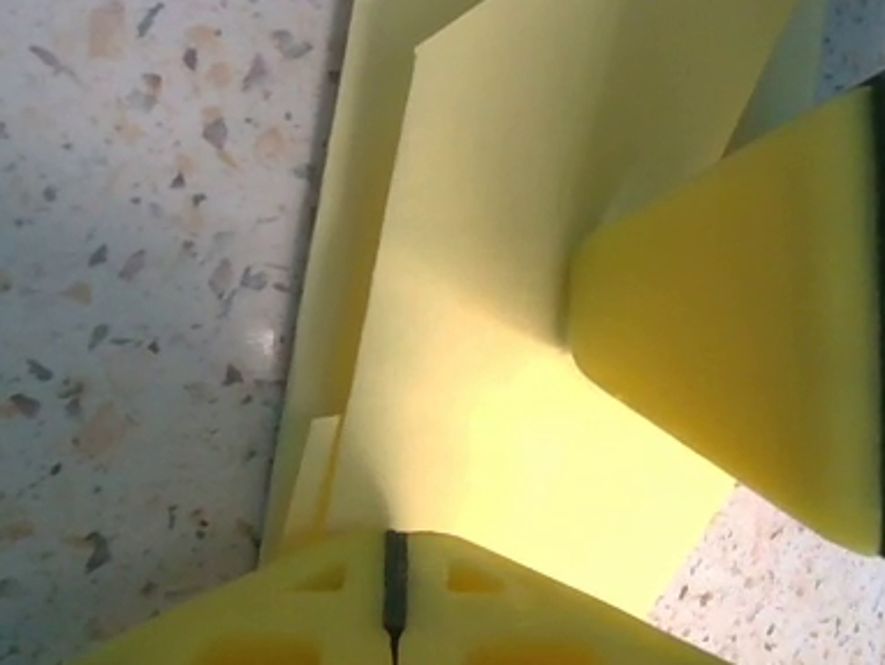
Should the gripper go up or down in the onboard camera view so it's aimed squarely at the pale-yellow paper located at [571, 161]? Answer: Looks like up.
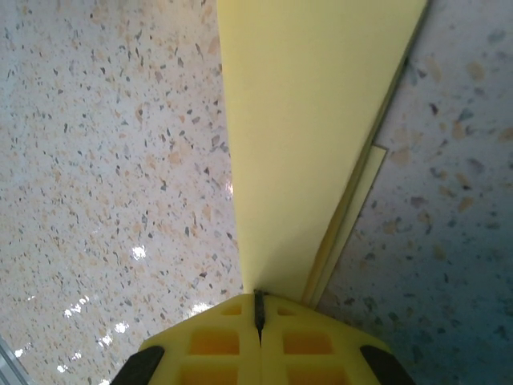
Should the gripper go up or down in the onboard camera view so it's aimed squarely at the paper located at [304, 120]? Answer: Looks like up.
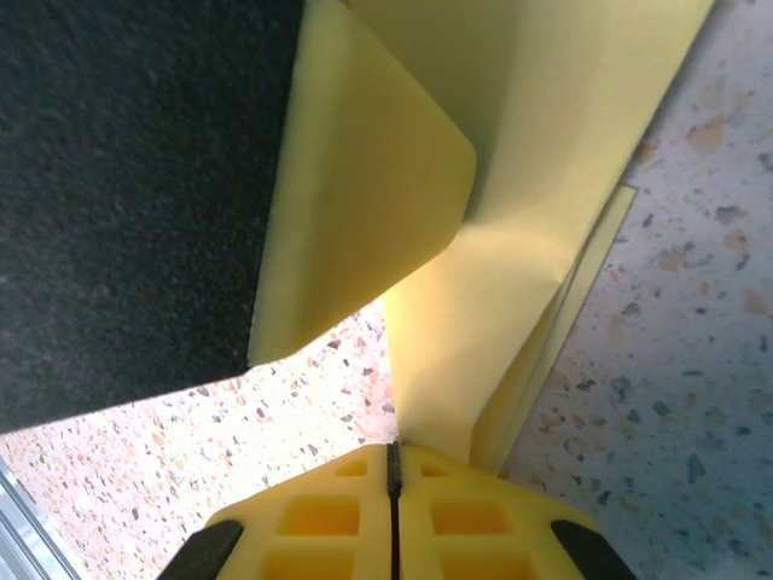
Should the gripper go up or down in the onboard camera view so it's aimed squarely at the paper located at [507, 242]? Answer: Looks like up.
